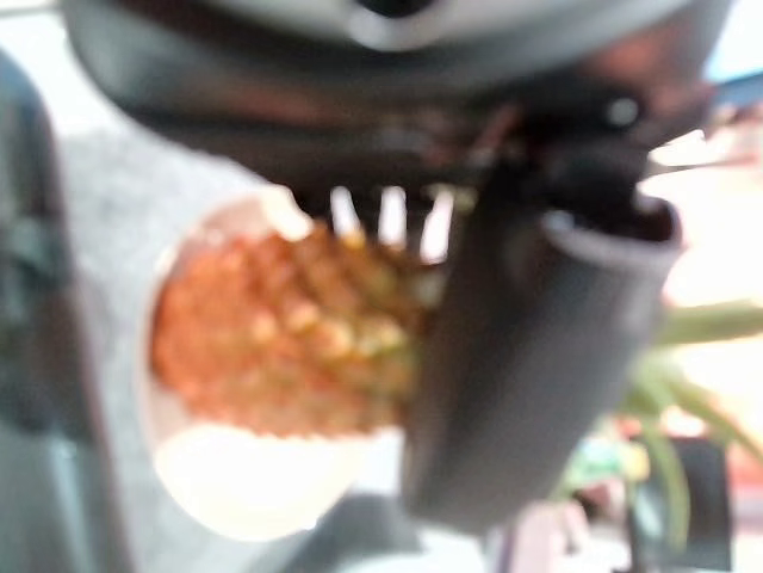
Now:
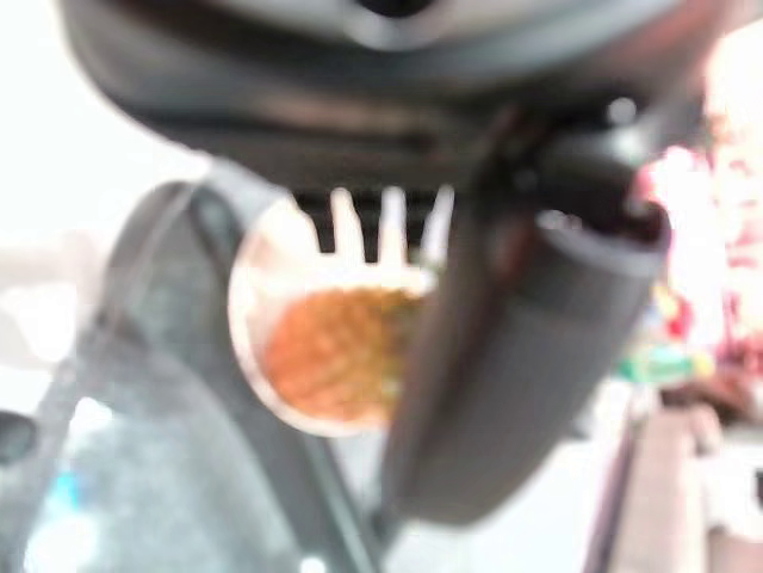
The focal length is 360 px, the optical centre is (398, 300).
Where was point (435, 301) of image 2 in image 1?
moved
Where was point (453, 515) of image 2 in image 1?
moved
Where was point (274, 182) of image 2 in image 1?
on the gripper
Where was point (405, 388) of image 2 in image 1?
moved
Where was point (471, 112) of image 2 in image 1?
on the gripper
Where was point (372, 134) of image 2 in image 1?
on the gripper
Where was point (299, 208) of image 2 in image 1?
on the gripper
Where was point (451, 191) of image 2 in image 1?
on the gripper
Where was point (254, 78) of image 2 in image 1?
on the gripper
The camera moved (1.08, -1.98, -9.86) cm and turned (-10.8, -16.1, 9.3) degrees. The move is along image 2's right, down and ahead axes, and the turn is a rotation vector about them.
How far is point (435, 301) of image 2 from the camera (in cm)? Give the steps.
Same point in image 1: it moved, so can't triangulate
Depth ≈ 7.4 cm
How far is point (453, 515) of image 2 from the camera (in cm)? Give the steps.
Same point in image 1: it moved, so can't triangulate
Depth ≈ 9.6 cm
